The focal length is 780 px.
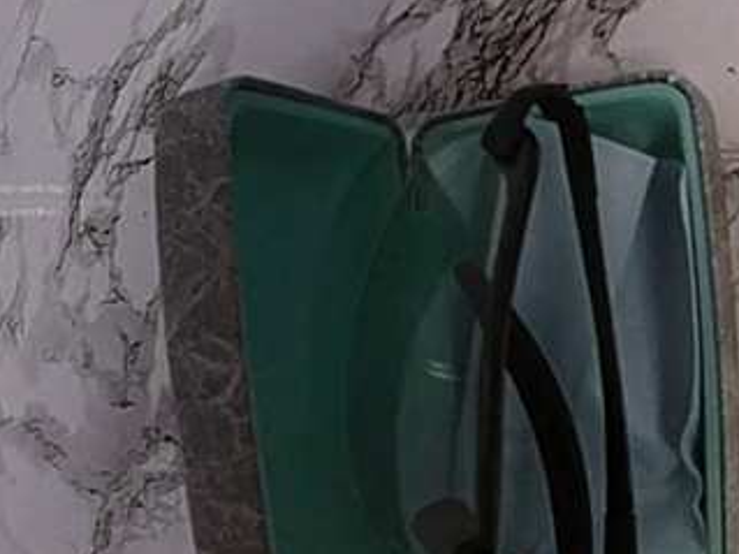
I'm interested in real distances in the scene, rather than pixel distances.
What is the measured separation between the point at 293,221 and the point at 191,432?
0.040 m

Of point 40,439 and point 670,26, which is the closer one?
point 670,26

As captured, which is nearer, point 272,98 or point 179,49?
point 272,98

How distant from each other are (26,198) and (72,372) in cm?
8.3

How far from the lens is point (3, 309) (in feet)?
1.176

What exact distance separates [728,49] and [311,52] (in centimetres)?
11.7

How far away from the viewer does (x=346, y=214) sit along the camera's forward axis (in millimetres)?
153

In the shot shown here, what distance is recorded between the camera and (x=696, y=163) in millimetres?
134

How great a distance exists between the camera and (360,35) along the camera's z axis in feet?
0.668

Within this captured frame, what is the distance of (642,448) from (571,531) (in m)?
0.024

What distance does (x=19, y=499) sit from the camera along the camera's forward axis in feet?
1.212

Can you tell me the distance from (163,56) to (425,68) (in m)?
0.115

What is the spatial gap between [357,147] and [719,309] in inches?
3.10

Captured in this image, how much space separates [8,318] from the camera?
0.357 meters

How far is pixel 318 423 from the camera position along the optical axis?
134 millimetres

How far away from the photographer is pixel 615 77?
159 millimetres

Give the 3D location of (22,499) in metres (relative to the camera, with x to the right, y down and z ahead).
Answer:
(-0.179, 0.116, 0.368)

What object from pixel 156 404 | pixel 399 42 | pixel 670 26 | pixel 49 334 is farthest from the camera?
pixel 49 334

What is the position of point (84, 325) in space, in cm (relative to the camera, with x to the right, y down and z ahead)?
(-11.6, 2.1, 30.6)

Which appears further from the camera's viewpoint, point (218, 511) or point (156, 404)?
point (156, 404)

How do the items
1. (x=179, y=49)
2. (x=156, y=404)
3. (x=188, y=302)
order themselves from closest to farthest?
(x=188, y=302), (x=179, y=49), (x=156, y=404)

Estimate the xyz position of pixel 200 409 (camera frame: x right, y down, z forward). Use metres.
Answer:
(-0.027, 0.021, 0.122)

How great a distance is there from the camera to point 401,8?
0.637ft
